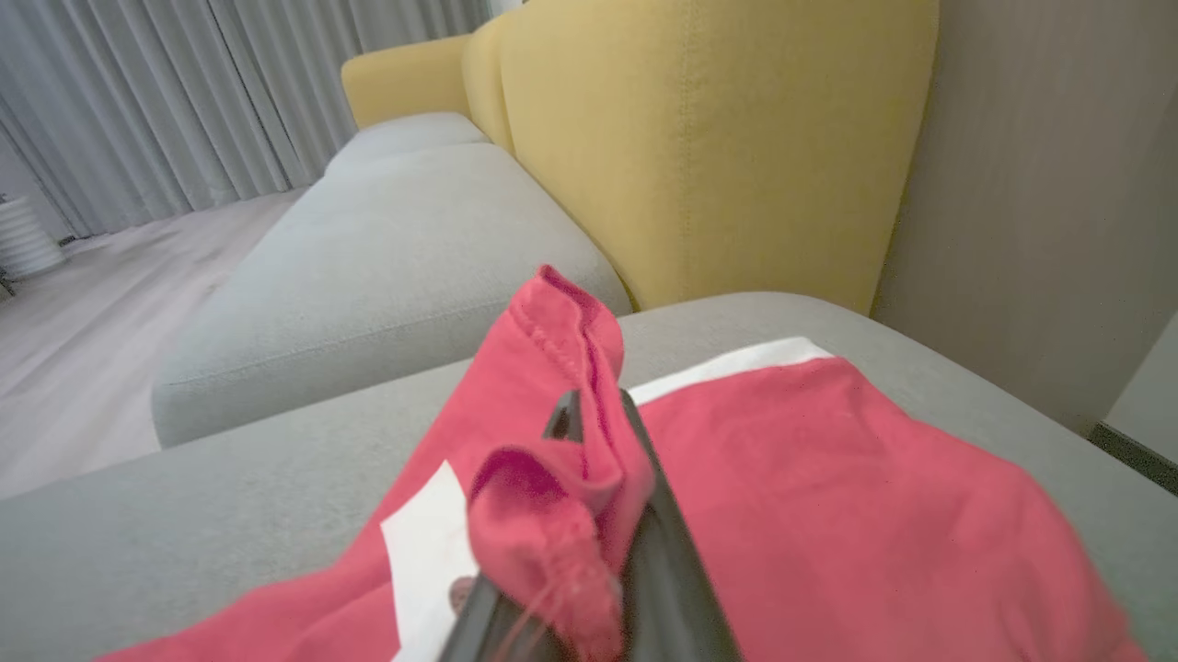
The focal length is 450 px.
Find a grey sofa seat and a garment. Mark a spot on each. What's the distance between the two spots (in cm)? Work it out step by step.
Grey sofa seat: at (362, 300), depth: about 51.2 cm
Garment: at (894, 553), depth: about 15.4 cm
Gap across the image: about 39.0 cm
Depth gap = 51.2 - 15.4 = 35.8 cm
Total distance = sqrt(gap across the image^2 + depth gap^2) = sqrt(39.0^2 + 35.8^2) = 52.9 cm
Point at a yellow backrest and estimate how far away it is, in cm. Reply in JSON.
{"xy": [713, 116], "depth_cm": 40.7}
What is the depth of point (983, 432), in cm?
22.5
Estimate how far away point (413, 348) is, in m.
0.493
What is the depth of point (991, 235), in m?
0.451
